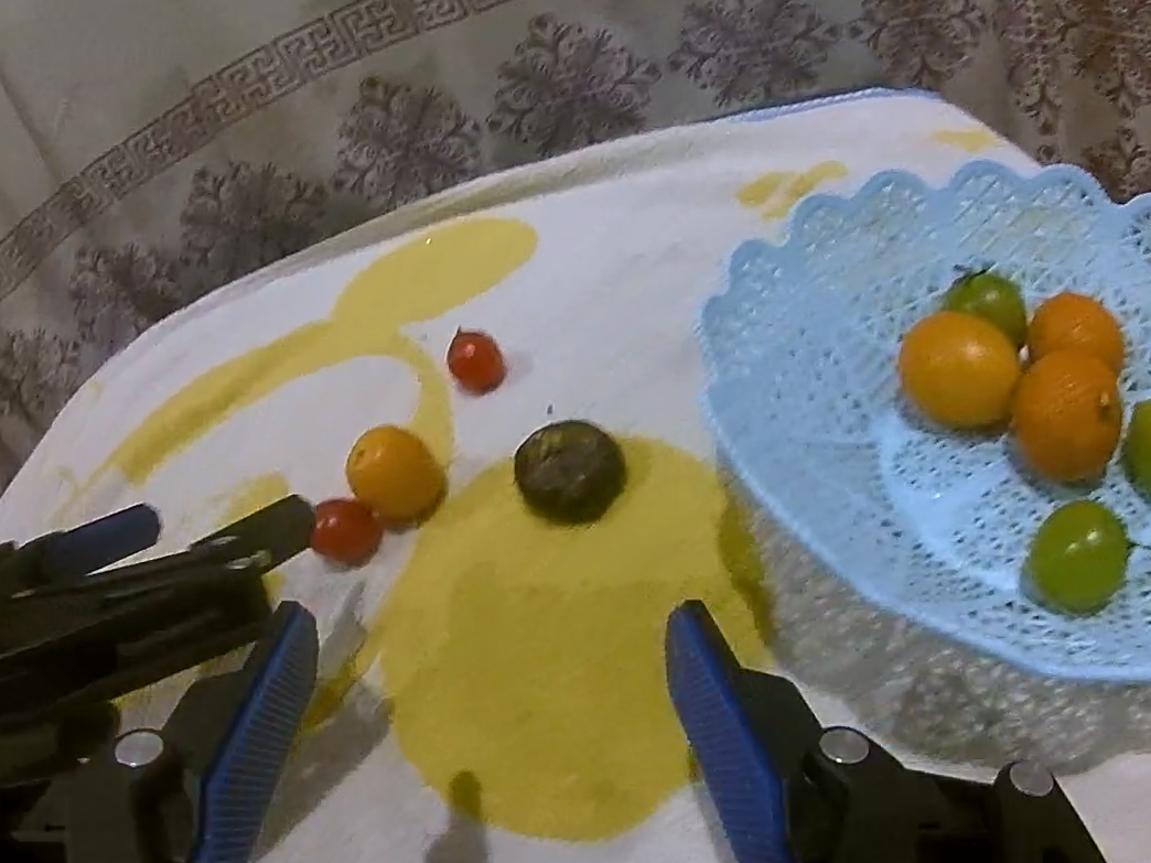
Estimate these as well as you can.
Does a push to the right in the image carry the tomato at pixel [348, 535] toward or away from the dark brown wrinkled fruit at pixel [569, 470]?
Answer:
toward
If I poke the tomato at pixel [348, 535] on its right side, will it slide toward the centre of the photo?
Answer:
no
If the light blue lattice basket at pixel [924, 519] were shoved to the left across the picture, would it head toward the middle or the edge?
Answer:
the middle
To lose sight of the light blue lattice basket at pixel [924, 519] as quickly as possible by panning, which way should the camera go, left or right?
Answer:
left
